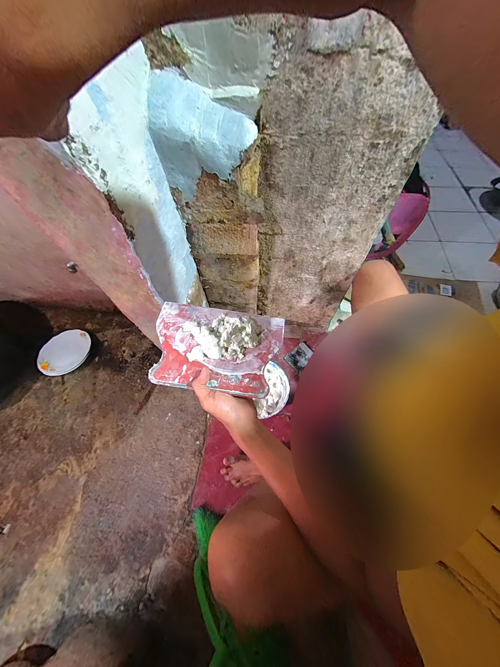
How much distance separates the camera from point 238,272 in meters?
0.62

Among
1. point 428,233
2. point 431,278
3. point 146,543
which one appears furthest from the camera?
point 428,233

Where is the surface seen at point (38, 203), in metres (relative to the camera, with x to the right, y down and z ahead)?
(-0.289, -0.178, 0.293)

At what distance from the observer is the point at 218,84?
0.33 m

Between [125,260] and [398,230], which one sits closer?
[125,260]

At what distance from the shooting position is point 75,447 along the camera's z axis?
76.5 cm

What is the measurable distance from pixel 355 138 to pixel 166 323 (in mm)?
456

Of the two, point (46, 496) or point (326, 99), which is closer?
point (326, 99)

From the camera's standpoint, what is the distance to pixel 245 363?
340mm

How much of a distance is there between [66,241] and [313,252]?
533 millimetres

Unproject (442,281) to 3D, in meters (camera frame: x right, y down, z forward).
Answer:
(1.046, -0.283, 1.165)

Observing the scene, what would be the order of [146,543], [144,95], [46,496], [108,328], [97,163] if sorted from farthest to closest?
1. [108,328]
2. [46,496]
3. [146,543]
4. [144,95]
5. [97,163]

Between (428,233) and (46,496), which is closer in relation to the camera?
(46,496)

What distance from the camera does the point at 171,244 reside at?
0.45 metres

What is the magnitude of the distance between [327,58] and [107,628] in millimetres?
1178

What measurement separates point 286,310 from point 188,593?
2.798 ft

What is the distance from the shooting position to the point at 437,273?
120.7 centimetres

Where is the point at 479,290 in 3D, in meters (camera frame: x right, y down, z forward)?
(1.206, -0.226, 1.125)

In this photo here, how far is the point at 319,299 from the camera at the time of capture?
0.75 m

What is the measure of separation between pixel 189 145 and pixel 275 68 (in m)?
0.16

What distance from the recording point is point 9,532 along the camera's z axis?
0.67 m

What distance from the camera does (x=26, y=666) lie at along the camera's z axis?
1.658 ft

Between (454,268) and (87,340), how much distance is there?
192.1cm
